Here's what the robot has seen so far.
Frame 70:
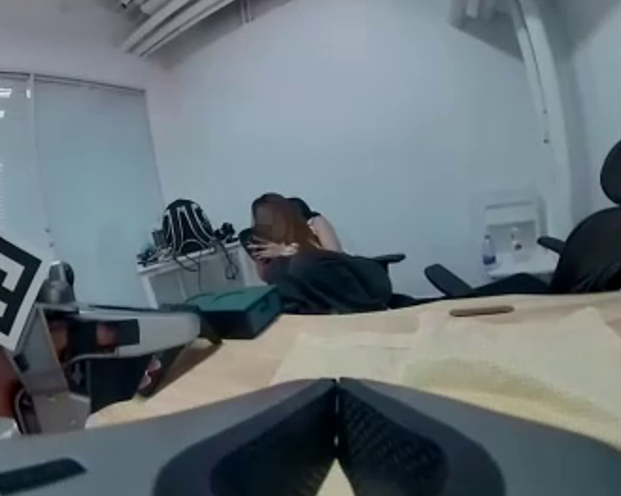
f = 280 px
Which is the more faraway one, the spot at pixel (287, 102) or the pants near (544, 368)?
the spot at pixel (287, 102)
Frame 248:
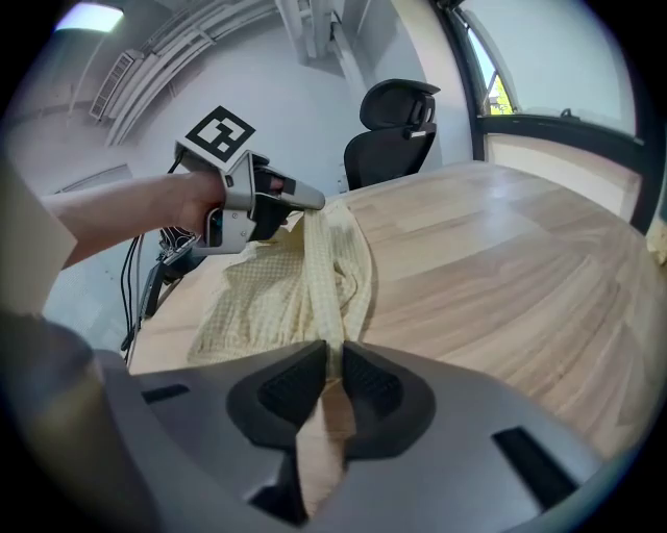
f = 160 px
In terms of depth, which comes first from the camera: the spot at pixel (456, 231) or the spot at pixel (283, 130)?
the spot at pixel (456, 231)
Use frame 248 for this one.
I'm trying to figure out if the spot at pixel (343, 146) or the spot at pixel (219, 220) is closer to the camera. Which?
the spot at pixel (219, 220)
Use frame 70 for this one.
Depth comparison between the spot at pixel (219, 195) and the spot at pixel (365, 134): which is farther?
the spot at pixel (219, 195)
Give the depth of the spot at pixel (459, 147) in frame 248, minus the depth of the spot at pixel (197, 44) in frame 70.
-1.63 metres
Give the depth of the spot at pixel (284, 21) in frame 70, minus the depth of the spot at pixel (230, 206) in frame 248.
1.75 metres
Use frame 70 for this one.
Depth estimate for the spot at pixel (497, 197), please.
1.56 metres
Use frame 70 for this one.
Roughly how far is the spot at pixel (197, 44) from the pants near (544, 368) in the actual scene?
3.18 metres
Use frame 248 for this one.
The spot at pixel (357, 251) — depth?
0.18 metres
